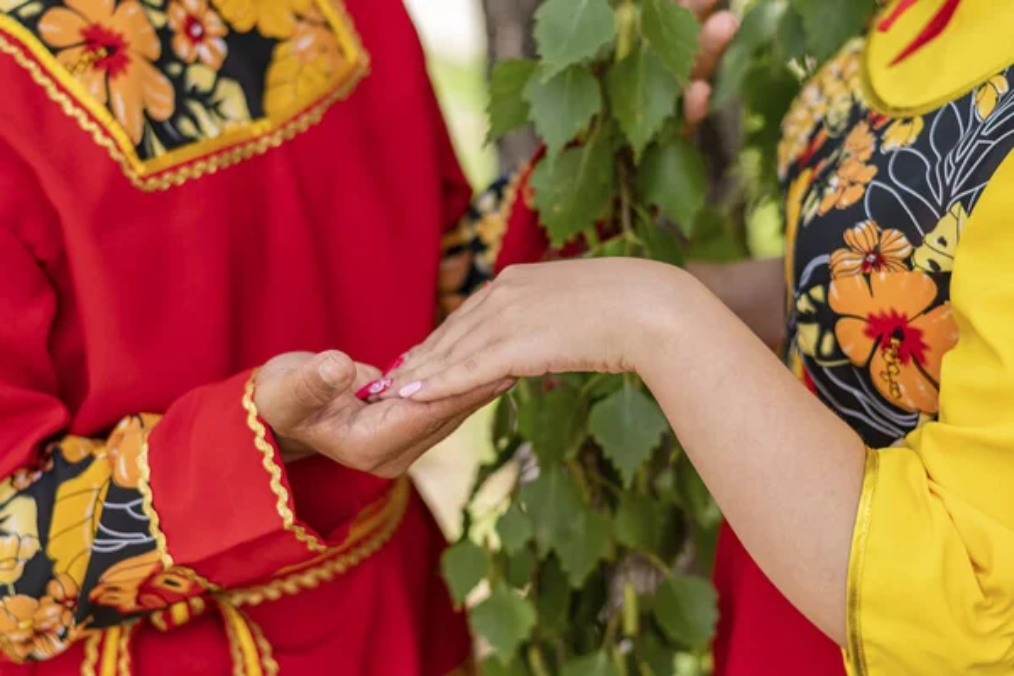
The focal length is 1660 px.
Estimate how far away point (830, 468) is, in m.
0.803
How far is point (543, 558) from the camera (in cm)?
106.9
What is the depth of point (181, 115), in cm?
94.1
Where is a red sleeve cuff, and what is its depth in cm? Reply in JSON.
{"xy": [223, 489], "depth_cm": 90.5}
